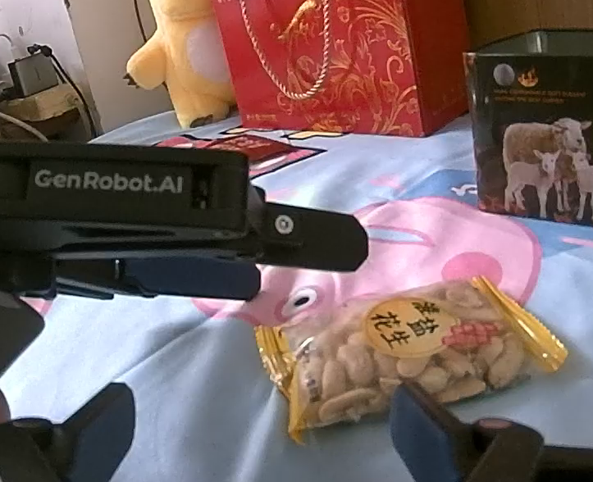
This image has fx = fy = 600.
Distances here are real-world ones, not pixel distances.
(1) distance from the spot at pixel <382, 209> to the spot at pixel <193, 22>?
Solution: 35.0 centimeters
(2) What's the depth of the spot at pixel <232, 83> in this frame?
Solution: 57.7 centimeters
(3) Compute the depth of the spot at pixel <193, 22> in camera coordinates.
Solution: 58.3 centimeters
